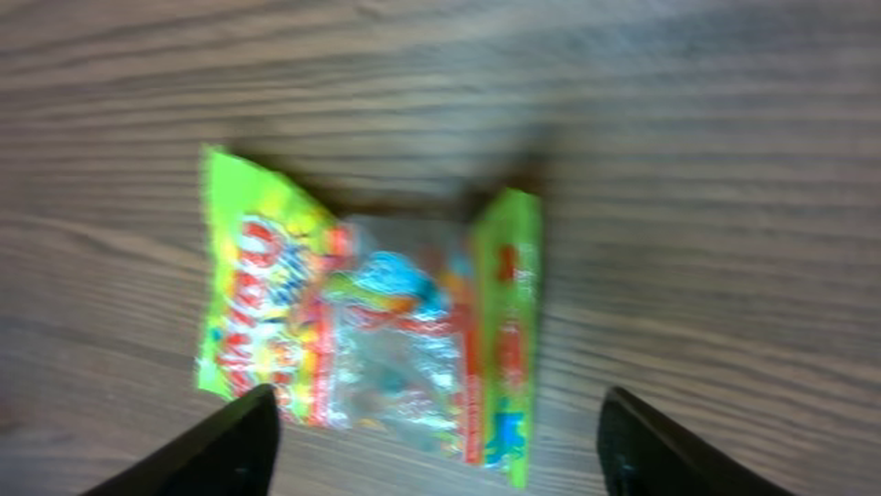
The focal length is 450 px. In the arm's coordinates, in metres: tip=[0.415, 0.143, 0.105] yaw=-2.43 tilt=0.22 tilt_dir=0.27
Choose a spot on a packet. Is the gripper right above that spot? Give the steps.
Packet: pixel (372, 317)
Where the gripper would land: (479, 269)
Gap right in the picture: about -0.042 m
Gap up in the picture: about -0.023 m
Picture right, in the arm's axes = (cos(yaw), sin(yaw)) = (cos(-2.43), sin(-2.43)) = (-0.757, -0.653)
Picture up, in the arm's axes = (-sin(yaw), cos(yaw)) = (0.653, -0.757)
Move = gap right * picture right + gap up * picture up = -0.042 * (-0.757, -0.653) + (-0.023) * (0.653, -0.757) = (0.017, 0.045) m
New position = tip + move = (0.415, 0.143) + (0.017, 0.045) = (0.432, 0.188) m
Distance to move = sqrt(0.017^2 + 0.045^2) = 0.048 m
Lined up (within 0.02 m)? 0.048 >= 0.02, so no
